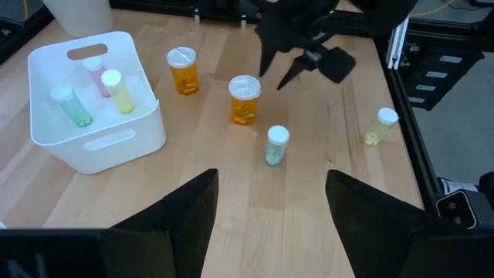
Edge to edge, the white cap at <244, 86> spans four centimetres.
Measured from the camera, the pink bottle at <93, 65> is thirty-seven centimetres away.
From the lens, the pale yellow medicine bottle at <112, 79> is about thirty-five centimetres away.
